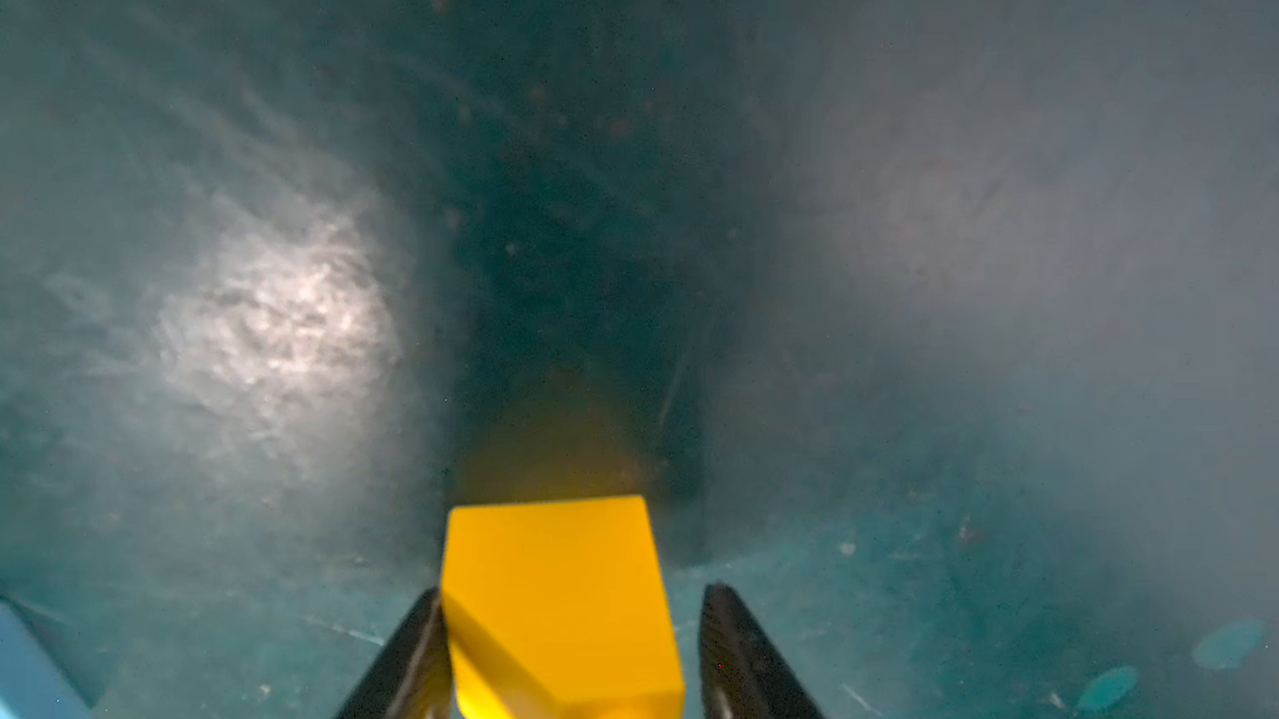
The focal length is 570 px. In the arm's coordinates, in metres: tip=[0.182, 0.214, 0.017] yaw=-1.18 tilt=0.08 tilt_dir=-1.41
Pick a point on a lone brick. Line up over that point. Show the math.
Lone brick: pixel (557, 640)
Where the gripper would land: (564, 572)
Error right in the image ≈ -0.002 m
Error up in the image ≈ 0.016 m (measured in the arm's xy plane; from this camera angle, the point appears below the landing spot)
Image right, in the arm's axes = (cos(yaw), sin(yaw)) = (cos(-1.18), sin(-1.18)) = (0.381, -0.925)
Image up, in the arm's axes = (-sin(yaw), cos(yaw)) = (0.925, 0.381)
Move = error right × image right + error up × image up = -0.002 × (0.381, -0.925) + 0.016 × (0.925, 0.381) = (0.014, 0.008) m
Goal = tip + move = (0.182, 0.214) + (0.014, 0.008) = (0.196, 0.222) m
Length of the move = √(0.014² + 0.008²) = 0.016 m
Lined up to begin with (within 0.02 m)? 0.016 < 0.02, so yes
